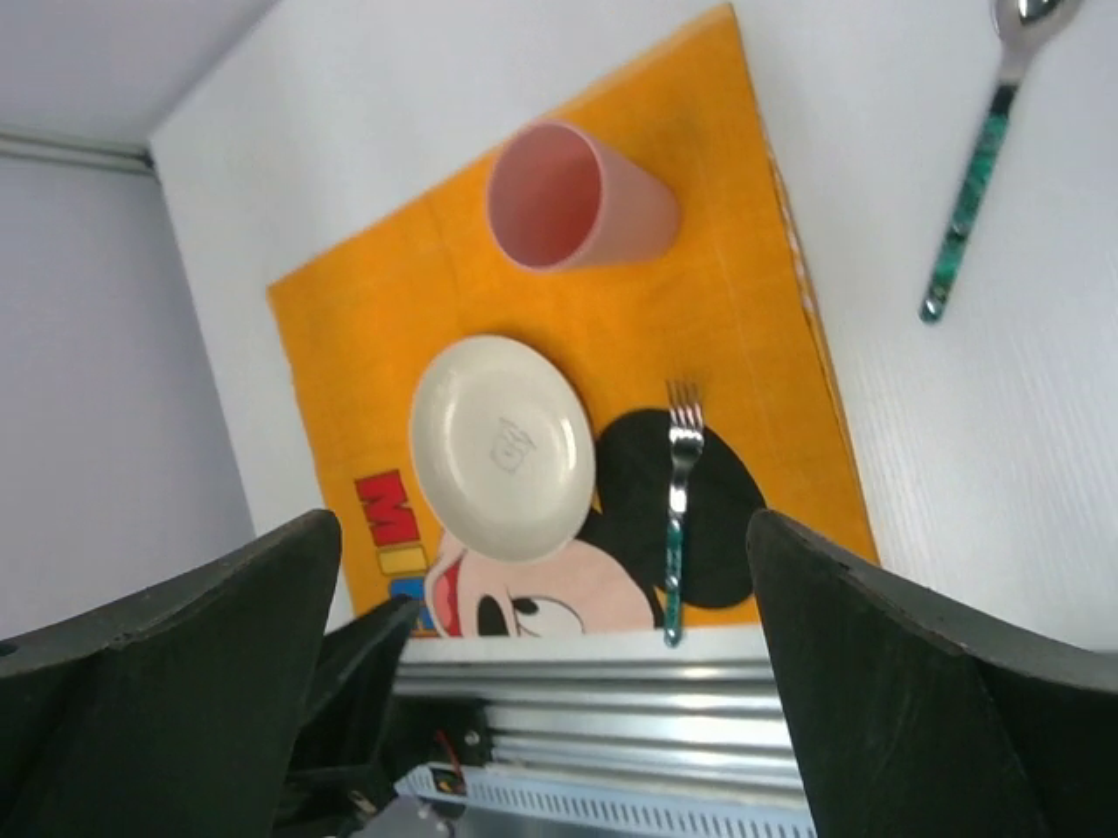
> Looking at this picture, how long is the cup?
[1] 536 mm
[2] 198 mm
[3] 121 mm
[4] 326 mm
[3] 121 mm
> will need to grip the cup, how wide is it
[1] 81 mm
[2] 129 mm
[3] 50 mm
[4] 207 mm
[1] 81 mm
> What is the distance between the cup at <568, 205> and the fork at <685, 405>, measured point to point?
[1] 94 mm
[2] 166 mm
[2] 166 mm
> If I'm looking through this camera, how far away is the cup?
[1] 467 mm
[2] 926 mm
[1] 467 mm
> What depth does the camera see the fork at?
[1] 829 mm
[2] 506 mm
[2] 506 mm
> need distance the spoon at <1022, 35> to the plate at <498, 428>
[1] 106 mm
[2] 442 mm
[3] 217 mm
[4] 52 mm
[2] 442 mm
